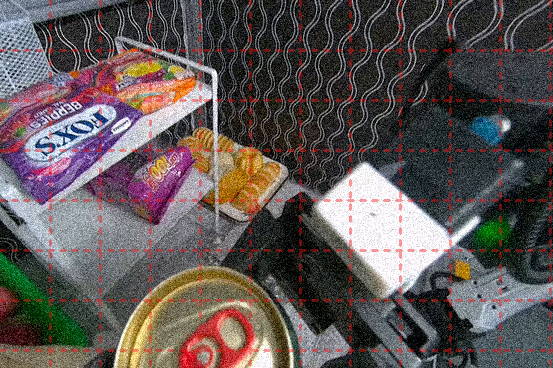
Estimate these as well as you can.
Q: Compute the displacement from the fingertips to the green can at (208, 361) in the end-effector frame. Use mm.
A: left 9, up 14, back 8
